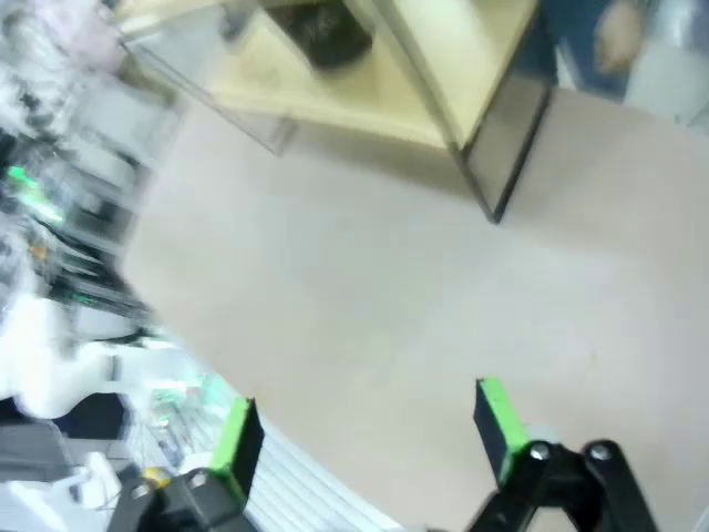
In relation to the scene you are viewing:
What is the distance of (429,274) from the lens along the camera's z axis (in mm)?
472

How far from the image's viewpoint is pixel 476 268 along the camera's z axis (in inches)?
17.44

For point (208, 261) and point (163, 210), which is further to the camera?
point (163, 210)

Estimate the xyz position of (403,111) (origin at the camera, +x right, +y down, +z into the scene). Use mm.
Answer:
(44, -149, 341)

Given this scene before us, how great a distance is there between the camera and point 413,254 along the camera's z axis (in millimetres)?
489

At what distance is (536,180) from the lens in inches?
16.82

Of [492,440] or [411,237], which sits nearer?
[492,440]

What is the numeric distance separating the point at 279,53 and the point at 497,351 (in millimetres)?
455

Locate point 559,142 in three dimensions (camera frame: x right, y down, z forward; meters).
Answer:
(0.248, -0.160, 0.420)

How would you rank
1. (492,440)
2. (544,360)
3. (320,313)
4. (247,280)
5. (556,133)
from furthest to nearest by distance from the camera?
1. (247,280)
2. (320,313)
3. (556,133)
4. (544,360)
5. (492,440)

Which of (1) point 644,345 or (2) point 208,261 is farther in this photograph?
(2) point 208,261

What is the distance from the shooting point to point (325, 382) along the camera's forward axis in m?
0.514

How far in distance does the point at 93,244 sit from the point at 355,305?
1886 millimetres

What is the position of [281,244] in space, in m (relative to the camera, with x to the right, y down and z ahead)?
(-0.113, -0.046, 0.604)

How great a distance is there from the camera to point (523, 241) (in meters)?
0.422

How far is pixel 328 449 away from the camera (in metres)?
0.488

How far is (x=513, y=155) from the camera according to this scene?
0.448 meters

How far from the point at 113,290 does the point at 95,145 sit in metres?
0.890

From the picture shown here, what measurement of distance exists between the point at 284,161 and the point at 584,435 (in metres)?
0.588

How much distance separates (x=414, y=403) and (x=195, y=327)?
0.429 meters

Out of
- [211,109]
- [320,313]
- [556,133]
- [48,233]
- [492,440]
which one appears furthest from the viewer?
[48,233]

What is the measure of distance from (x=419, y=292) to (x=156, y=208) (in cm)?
67.2

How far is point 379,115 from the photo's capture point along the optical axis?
1.160ft
